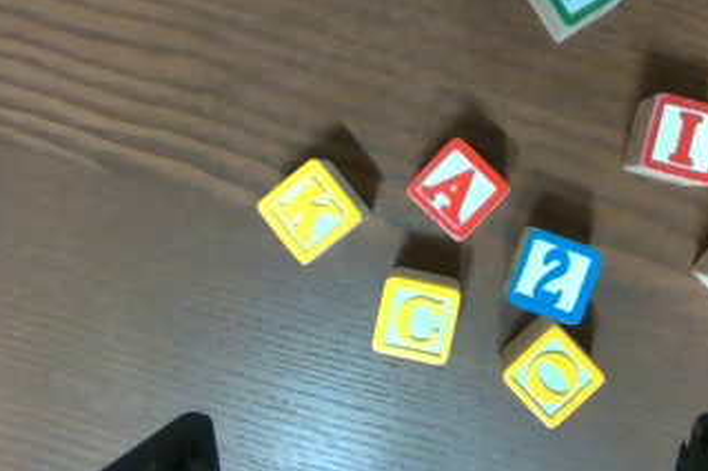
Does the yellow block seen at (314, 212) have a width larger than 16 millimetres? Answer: yep
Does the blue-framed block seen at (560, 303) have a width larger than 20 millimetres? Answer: yep
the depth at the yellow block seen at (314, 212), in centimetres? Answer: 27.6 centimetres
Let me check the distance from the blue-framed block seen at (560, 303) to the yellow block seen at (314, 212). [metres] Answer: 0.100 metres
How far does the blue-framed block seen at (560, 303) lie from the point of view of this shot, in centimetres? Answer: 27.6 centimetres
